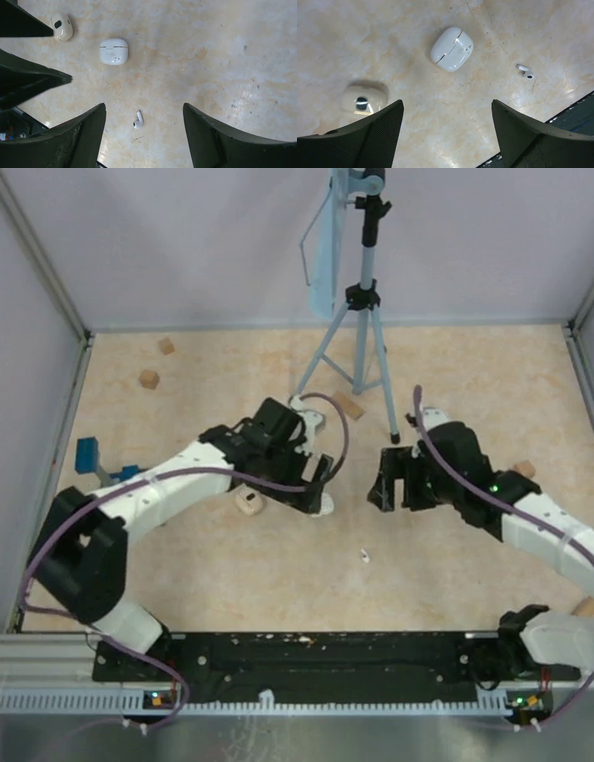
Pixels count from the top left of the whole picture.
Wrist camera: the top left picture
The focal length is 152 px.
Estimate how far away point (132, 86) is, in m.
0.276
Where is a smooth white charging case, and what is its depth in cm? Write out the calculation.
Pixel: (114, 52)
Edges: (99, 51), (128, 51)
Span in pixels = 128 − 99 = 29 px
True span ≈ 5.1 cm
Distance = focal length × true span ÷ span in pixels = 152 × 5.1 ÷ 29 = 26.7 cm
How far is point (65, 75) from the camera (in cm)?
19.3
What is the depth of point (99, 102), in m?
0.307
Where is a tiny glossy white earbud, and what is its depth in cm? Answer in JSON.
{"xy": [137, 120], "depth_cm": 27.9}
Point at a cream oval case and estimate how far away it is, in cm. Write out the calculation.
Pixel: (62, 26)
Edges: (58, 13), (65, 40)
Span in pixels = √((65 − 58)² + (40 − 13)²) = 28 px
True span ≈ 5.4 cm
Distance = focal length × true span ÷ span in pixels = 152 × 5.4 ÷ 28 = 29.3 cm
